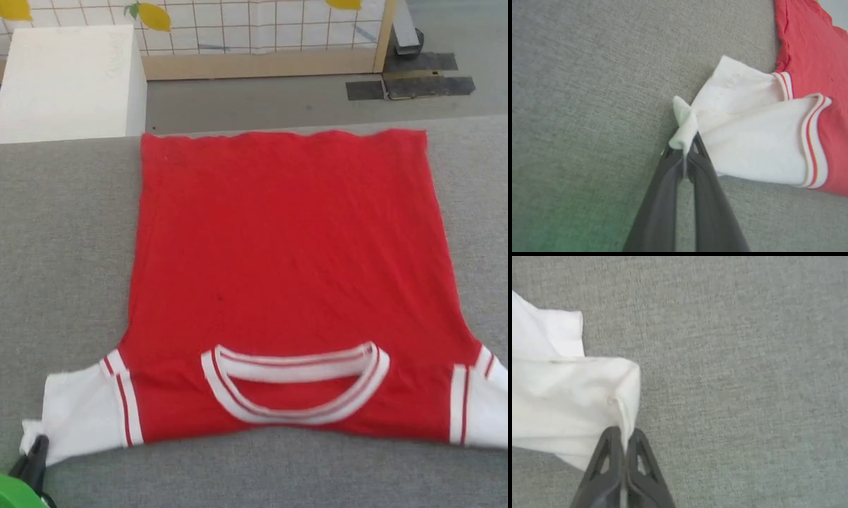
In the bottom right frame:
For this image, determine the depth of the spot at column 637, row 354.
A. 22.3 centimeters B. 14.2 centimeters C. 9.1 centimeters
B
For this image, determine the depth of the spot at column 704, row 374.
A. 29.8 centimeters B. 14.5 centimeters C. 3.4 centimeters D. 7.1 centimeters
B
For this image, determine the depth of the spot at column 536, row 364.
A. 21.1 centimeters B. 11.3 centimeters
B
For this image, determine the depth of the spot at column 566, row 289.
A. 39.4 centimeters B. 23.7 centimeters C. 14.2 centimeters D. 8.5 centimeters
C
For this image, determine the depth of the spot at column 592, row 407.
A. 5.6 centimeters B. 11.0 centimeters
B
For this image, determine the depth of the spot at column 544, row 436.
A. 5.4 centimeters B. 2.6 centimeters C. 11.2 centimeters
C
